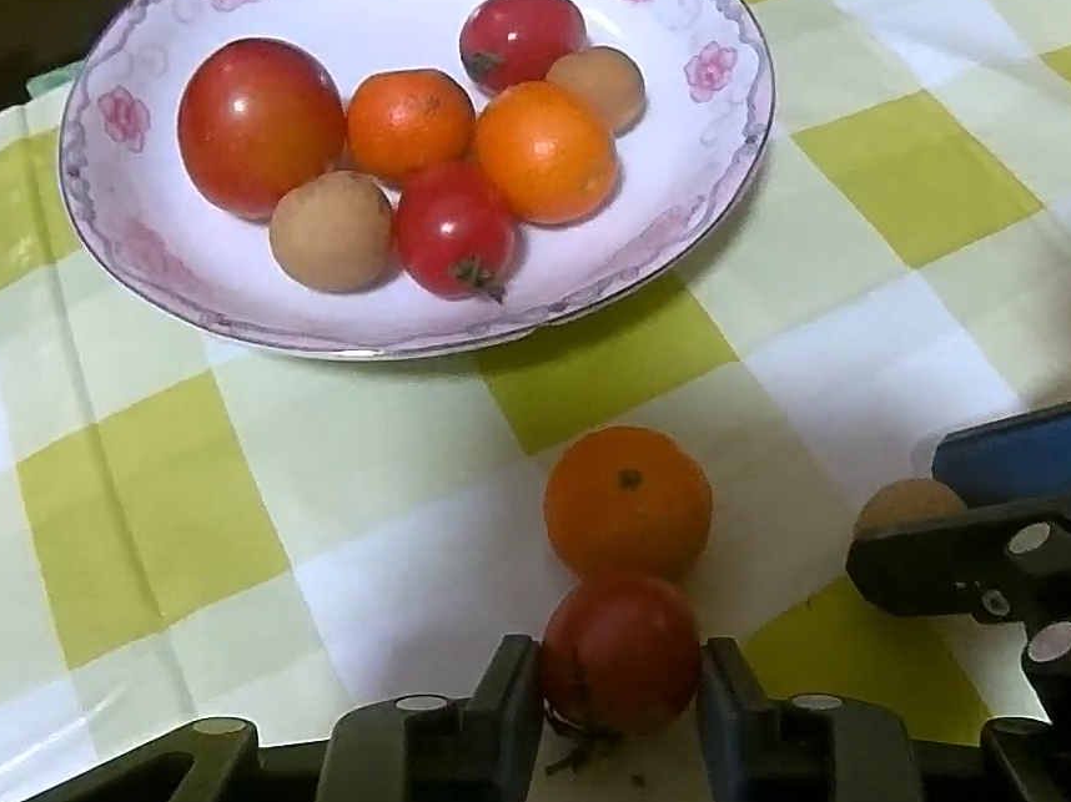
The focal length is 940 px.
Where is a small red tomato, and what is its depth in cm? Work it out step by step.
Location: (619, 652)
Edge pixels: (620, 574), (620, 736)
Apparent span = 736 - 574 = 162 px
Real span: about 2.8 cm
Depth = focal length * real span / apparent span = 940 * 2.8 / 162 = 16.2 cm
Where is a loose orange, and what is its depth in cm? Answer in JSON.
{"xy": [625, 503], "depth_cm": 17.7}
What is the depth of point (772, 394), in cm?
21.9
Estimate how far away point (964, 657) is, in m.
0.191
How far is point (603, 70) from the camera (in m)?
0.228
